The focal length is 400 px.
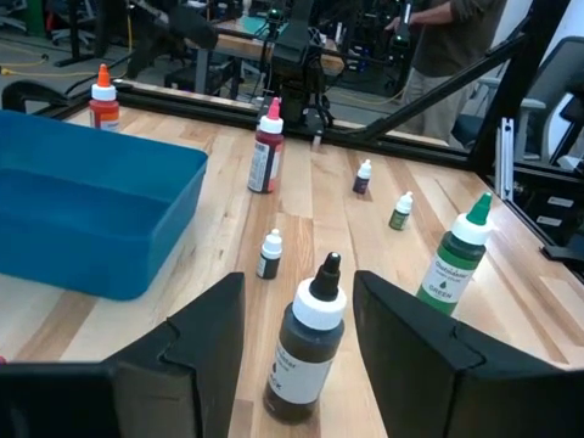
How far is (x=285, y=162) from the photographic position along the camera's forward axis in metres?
0.629

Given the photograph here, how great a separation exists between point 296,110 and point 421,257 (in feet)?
1.216

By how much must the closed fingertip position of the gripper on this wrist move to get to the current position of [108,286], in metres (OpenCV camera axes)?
(-0.139, 0.030, 0.174)

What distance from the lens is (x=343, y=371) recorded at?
29.4cm

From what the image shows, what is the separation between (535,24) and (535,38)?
2.0cm

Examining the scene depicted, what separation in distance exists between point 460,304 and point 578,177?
1.852ft

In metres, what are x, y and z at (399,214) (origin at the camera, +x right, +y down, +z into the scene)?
(0.133, -0.005, 0.500)

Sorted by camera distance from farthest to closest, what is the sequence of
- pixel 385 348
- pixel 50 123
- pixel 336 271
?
pixel 50 123
pixel 336 271
pixel 385 348

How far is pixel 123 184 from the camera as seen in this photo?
436 mm

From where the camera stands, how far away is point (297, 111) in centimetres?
70.8

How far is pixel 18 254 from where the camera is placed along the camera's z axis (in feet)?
0.899

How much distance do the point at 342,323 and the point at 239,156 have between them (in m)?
0.436

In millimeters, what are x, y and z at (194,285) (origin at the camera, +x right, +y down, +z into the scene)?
(-86, 58, 338)

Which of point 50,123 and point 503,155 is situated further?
point 503,155

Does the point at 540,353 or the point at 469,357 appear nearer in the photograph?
the point at 469,357

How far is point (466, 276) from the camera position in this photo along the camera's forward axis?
343mm

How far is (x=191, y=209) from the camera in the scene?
40.5cm

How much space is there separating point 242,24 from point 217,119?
1.871m

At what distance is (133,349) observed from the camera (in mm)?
62

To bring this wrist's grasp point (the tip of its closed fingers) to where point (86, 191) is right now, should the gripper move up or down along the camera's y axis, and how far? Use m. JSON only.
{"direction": "up", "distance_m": 0.051}

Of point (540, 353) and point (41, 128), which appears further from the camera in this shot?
point (41, 128)

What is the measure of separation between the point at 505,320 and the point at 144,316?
0.334 metres

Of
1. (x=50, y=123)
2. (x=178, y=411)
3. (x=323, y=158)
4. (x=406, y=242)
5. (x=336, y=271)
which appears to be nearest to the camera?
(x=178, y=411)

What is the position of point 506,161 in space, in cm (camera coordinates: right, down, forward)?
(36.9, -10.0, 70.1)

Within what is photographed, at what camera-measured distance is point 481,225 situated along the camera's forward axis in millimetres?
331

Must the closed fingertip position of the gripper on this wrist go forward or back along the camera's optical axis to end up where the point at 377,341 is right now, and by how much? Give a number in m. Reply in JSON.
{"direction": "back", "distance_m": 0.022}

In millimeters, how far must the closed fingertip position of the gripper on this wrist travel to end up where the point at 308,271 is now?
284
